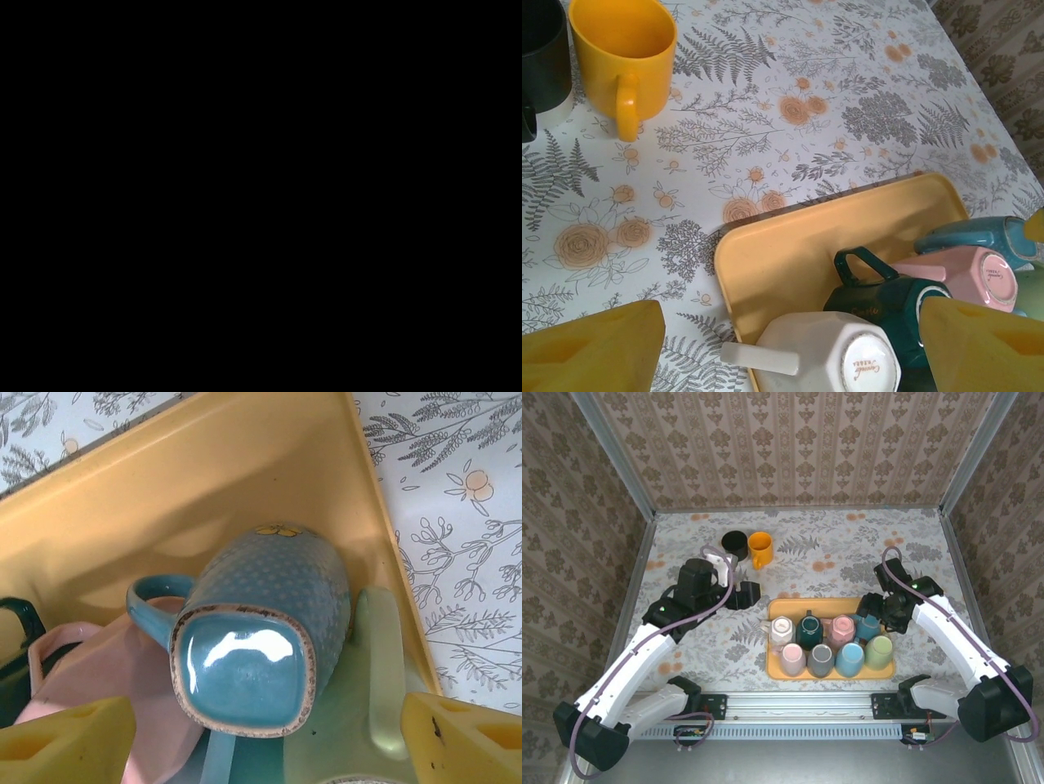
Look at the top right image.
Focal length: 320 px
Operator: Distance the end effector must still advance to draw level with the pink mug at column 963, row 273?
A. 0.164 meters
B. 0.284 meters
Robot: A
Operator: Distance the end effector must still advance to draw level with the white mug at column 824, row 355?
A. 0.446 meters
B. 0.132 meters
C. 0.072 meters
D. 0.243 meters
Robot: C
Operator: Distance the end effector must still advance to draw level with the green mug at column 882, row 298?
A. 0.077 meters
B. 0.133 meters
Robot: B
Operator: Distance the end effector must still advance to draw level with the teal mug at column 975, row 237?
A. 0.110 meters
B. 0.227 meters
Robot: B
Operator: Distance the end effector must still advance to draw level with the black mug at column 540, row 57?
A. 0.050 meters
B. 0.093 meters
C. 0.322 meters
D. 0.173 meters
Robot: D
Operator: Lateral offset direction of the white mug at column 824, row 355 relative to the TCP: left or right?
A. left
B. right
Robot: B
